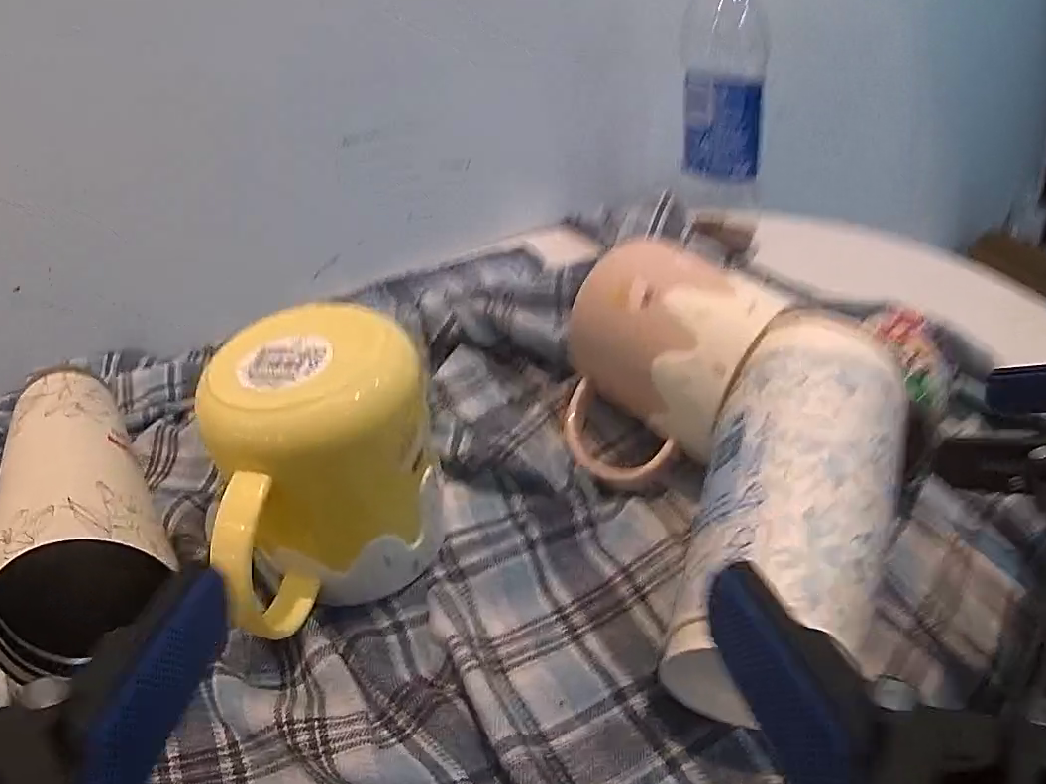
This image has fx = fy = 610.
Is a rightward move in the image the correct choice for getting from the pink mug at (x=664, y=329) to the yellow mug at (x=311, y=409)?
=> no
Pushing the pink mug at (x=664, y=329) in a straight line until it touches the yellow mug at (x=311, y=409): which way does the pink mug at (x=664, y=329) travel in the camera's view, right or left?
=> left
